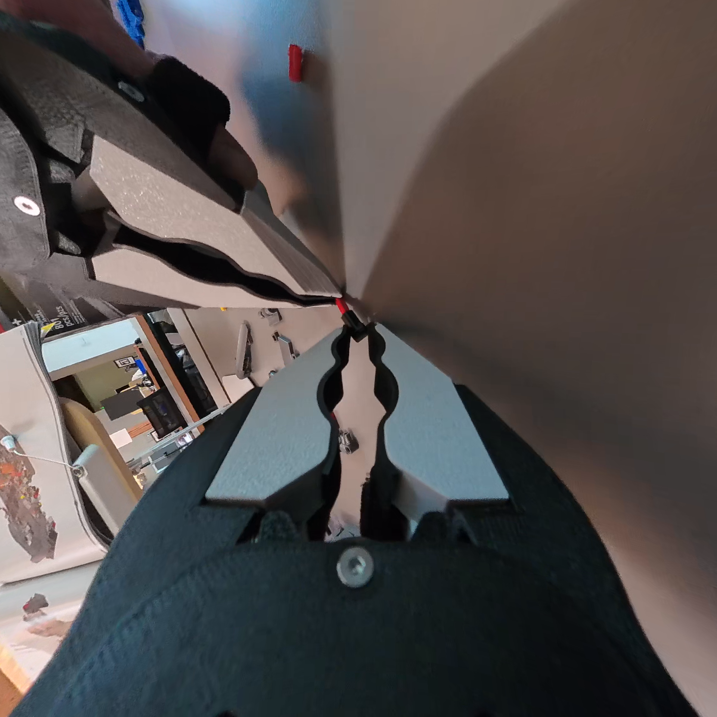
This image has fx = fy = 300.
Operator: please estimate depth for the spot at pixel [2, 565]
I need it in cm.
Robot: It's roughly 32.2 cm from the lens.
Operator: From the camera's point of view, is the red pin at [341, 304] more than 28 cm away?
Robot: No
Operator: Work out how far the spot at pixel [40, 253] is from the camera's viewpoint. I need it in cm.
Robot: Estimated at 10.8 cm.
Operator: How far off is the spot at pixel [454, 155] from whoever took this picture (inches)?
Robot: It's about 3.6 in away.
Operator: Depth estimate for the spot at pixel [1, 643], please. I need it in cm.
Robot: It's about 37.0 cm away.
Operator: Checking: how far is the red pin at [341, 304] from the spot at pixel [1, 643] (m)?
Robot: Looks like 0.610 m.
